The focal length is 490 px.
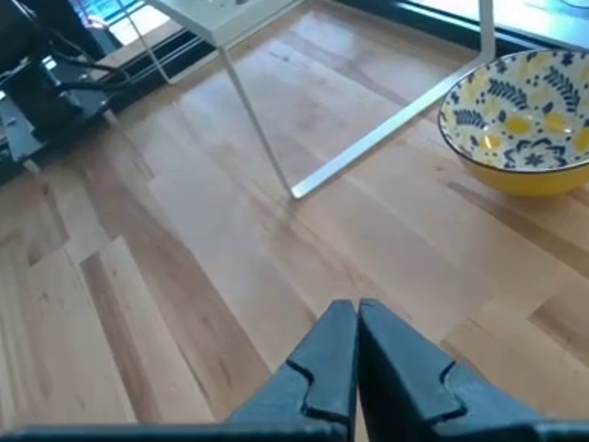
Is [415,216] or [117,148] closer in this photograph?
[415,216]

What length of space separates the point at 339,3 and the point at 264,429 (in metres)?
0.652

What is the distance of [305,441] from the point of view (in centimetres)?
3.4

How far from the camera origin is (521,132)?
0.351 m

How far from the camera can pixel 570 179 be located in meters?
0.276

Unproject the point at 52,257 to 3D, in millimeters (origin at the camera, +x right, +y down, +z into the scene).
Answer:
(-225, 34, 464)

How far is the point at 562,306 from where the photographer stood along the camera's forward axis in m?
0.271

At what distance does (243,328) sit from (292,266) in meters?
0.057

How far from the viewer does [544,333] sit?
265 mm

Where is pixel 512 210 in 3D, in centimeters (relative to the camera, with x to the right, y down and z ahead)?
(14.7, -0.7, 32.6)

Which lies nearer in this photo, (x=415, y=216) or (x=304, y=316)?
(x=304, y=316)

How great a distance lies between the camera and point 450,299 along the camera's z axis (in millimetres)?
298

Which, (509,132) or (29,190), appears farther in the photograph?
(29,190)

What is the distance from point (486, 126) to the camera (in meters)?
0.355

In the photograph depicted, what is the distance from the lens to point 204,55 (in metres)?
0.645

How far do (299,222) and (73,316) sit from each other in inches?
7.81

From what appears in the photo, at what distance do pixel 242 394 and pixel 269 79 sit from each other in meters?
0.359
